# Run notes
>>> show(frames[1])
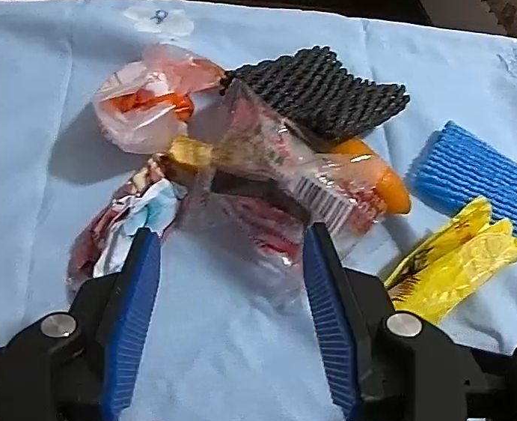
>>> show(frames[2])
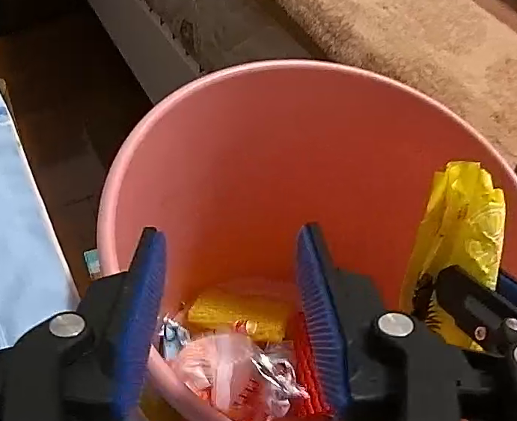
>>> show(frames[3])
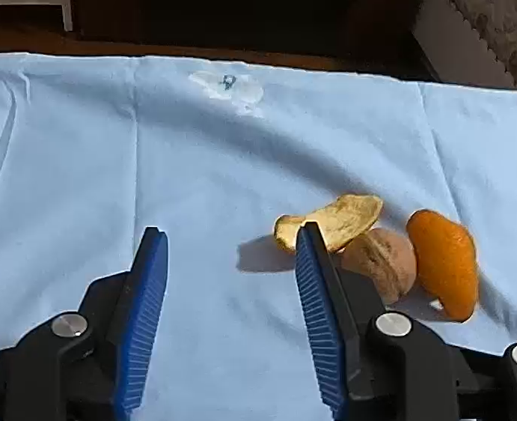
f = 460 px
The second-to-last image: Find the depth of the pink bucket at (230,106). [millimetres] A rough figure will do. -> 253 millimeters
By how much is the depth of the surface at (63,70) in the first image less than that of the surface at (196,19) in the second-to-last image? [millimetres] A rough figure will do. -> 268 millimeters
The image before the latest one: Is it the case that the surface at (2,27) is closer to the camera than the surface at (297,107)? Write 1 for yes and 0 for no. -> 0
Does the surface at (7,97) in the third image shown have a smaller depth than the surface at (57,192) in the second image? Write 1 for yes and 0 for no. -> 1
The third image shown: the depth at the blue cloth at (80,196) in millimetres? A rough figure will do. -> 246 millimeters
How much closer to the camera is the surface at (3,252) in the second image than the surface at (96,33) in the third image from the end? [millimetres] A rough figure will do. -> 87 millimeters
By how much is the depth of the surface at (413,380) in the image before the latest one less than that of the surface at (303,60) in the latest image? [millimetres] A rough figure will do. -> 1130 millimeters
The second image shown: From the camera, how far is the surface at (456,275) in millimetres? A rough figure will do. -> 171 millimeters
